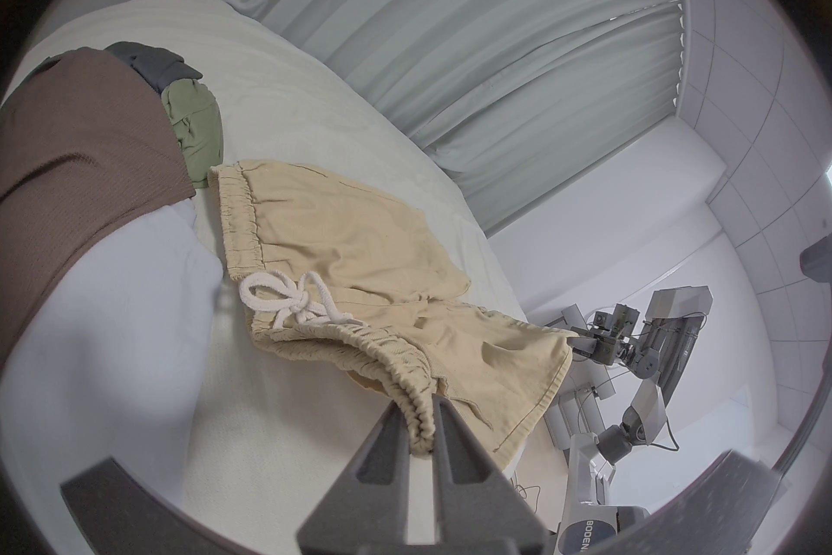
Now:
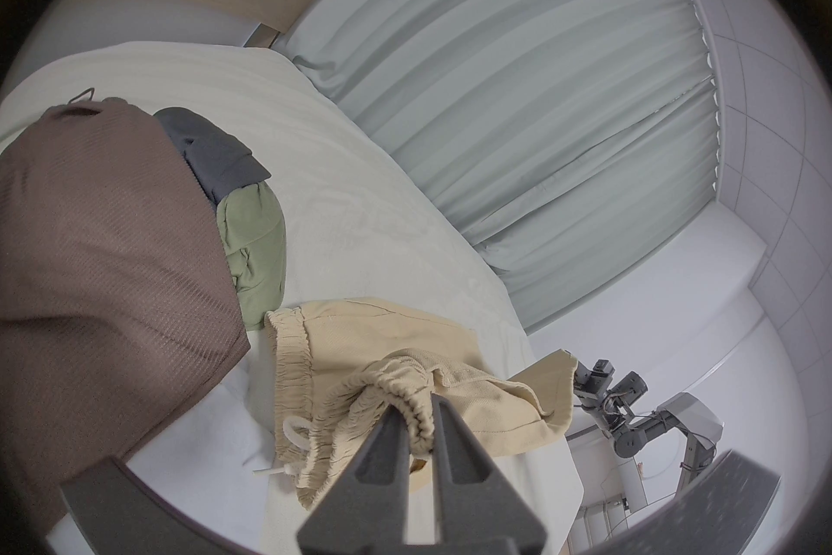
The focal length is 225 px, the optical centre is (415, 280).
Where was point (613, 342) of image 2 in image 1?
[567, 244]
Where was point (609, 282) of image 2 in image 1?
[564, 184]
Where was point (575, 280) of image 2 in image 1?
[529, 181]
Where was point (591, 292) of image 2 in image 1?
[546, 194]
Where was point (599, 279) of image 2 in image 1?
[554, 180]
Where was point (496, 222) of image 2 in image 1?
[443, 123]
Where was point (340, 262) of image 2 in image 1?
[275, 140]
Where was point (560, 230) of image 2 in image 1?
[511, 129]
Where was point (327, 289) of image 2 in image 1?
[264, 159]
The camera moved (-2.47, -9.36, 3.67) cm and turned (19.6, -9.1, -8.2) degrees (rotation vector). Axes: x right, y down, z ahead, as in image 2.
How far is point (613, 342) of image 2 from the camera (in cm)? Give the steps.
Match in image 1: (567, 244)
Lens distortion: too large to triangulate
Depth ≈ 154.8 cm
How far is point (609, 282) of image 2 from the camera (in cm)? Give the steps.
Match in image 1: (564, 184)
Lens distortion: too large to triangulate
Depth ≈ 170.7 cm
